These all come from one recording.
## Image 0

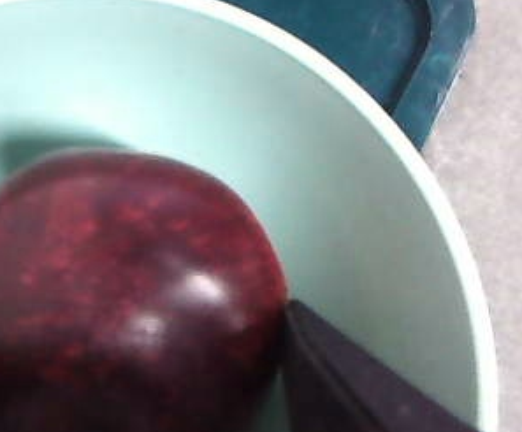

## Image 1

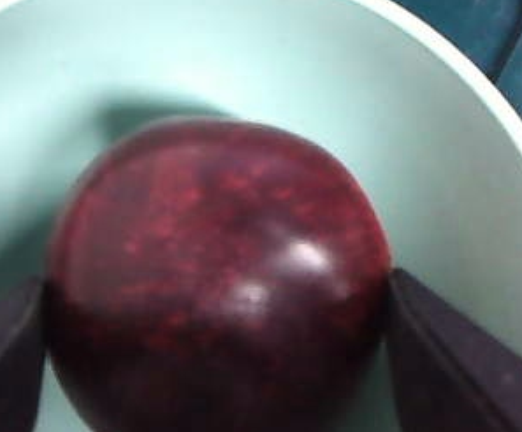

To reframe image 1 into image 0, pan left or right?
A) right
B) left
A)

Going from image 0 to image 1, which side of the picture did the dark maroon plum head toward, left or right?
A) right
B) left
A)

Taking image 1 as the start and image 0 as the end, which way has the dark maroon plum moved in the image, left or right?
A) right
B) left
B)

